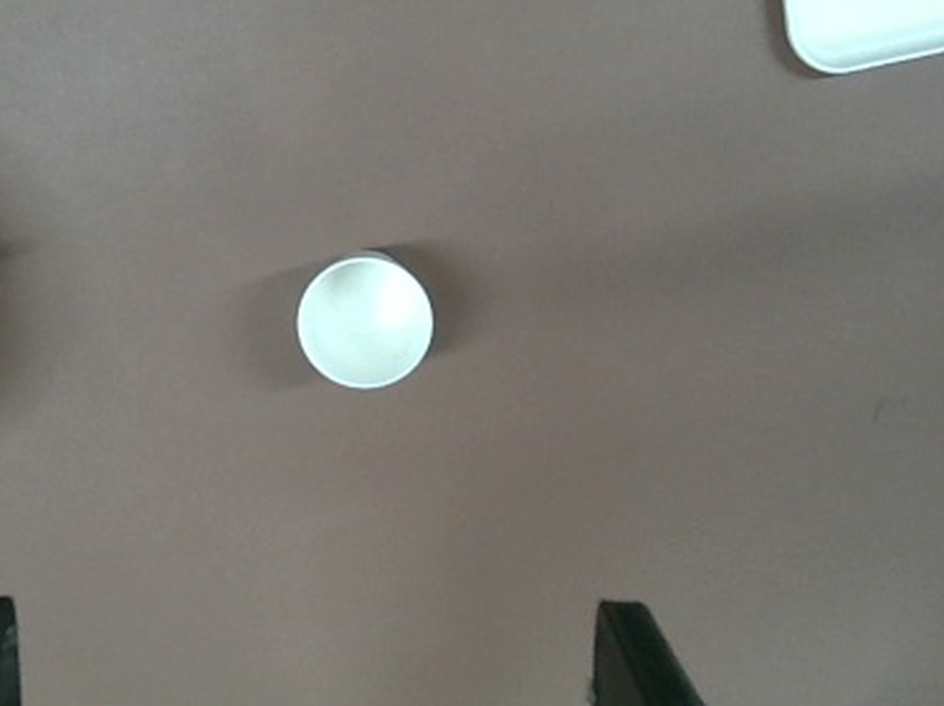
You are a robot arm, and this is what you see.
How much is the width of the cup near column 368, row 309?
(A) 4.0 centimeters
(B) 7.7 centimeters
B
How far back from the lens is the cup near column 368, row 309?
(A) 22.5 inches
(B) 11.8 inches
A
